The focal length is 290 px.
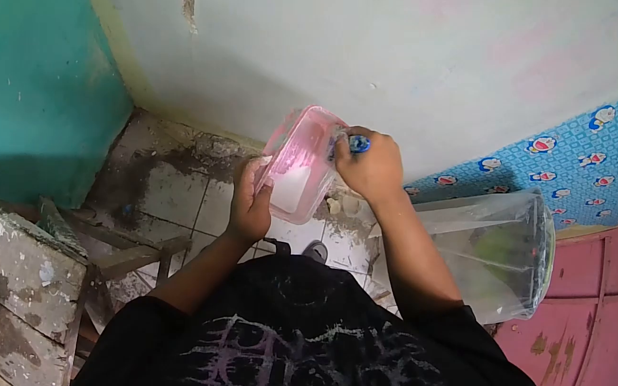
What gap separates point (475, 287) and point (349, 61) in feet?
2.860

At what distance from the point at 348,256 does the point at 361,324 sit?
1237mm

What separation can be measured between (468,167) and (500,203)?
218mm

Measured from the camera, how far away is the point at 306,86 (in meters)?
0.814

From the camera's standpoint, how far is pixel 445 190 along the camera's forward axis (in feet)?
4.216

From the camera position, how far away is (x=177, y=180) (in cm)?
128.2

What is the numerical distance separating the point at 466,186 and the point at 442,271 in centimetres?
98.7

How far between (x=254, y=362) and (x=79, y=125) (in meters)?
1.053

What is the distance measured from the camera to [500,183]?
1085 mm

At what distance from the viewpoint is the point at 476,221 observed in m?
0.890

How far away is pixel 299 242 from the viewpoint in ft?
4.736

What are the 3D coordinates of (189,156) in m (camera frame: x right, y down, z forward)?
(-0.571, -0.175, 1.311)

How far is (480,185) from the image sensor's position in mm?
1132

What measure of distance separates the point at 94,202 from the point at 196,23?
1.011 m

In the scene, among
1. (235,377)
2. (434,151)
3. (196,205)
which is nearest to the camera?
(235,377)

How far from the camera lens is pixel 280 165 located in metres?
0.505

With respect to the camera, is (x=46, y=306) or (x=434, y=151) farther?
(x=434, y=151)

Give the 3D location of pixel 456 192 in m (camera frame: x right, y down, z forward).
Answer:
(0.708, 0.009, 1.266)

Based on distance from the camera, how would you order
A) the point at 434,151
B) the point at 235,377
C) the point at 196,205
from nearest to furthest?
the point at 235,377 < the point at 434,151 < the point at 196,205

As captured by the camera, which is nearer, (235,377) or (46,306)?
(235,377)

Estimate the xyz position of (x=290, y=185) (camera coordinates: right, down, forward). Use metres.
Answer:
(-0.032, -0.012, 0.516)

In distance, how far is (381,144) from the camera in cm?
36.6
